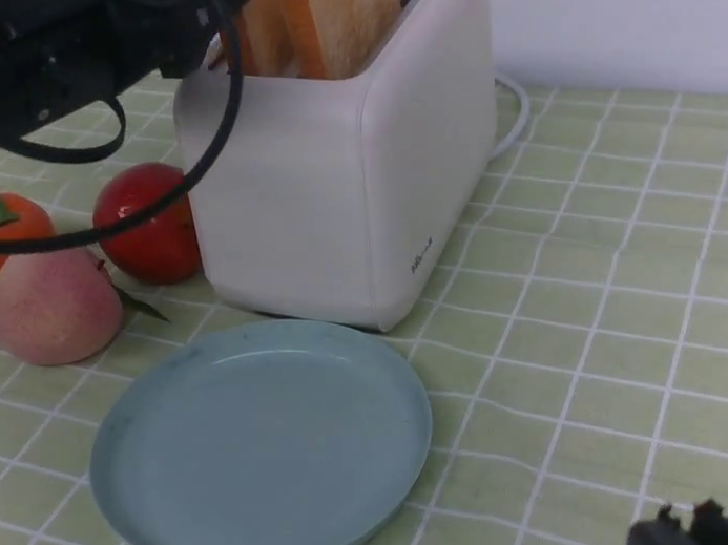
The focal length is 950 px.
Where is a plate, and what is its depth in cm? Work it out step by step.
Pixel: (266, 436)
Endpoints: (112, 527), (416, 374)
Apparent size = sqrt((416 - 112)^2 + (527 - 374)^2) = 340 px
True size: about 18.4 cm
Depth = focal length * true size / apparent size = 950 * 18.4 / 340 = 51.4 cm
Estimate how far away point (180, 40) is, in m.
0.452
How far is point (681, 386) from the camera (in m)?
0.519
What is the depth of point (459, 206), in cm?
62.0
